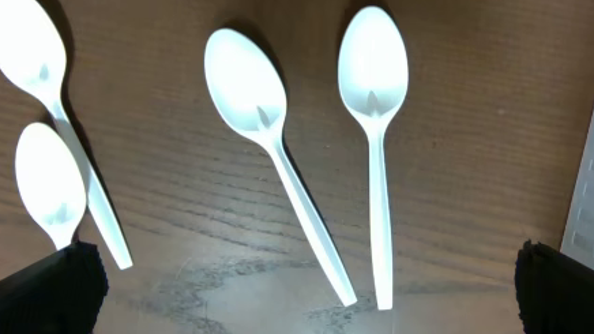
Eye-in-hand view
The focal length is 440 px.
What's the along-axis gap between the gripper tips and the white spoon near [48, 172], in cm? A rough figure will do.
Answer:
13 cm
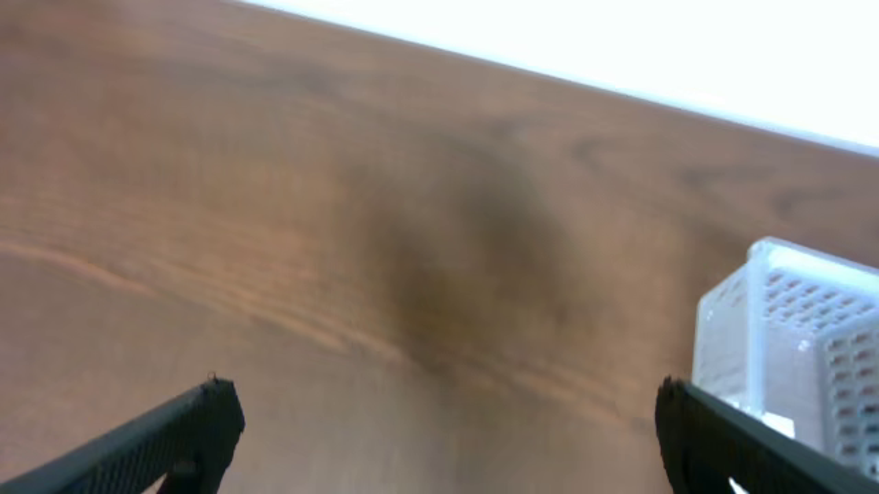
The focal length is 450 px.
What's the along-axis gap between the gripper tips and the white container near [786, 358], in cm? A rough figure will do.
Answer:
22 cm
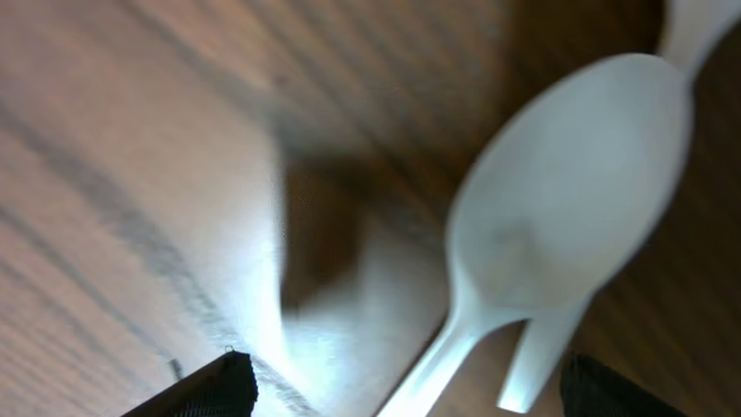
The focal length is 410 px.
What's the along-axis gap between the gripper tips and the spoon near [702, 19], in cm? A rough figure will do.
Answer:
3 cm
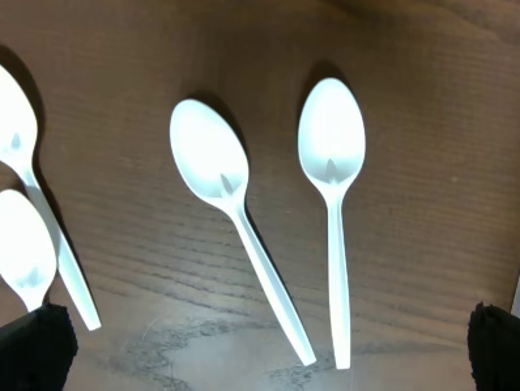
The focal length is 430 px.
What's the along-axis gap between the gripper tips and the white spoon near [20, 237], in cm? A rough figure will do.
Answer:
13 cm
